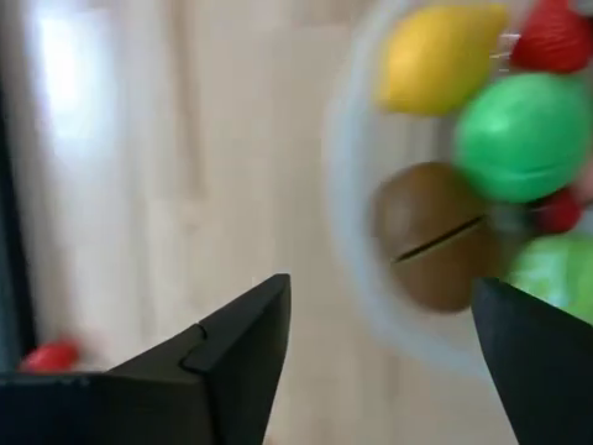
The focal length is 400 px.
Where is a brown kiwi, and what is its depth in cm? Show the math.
Location: (434, 235)
Endpoints: (389, 262), (485, 212)
Size in pixels = √((485 - 389)² + (262 - 212)²) = 108 px
Physical size ≈ 4.6 cm
Distance from the camera = focal length · physical size / size in pixels = 400 · 4.6 / 108 = 17.0 cm
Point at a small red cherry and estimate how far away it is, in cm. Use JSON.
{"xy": [557, 209], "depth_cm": 16.7}
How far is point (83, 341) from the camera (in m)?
0.268
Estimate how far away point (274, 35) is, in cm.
20.1
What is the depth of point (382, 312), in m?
0.214
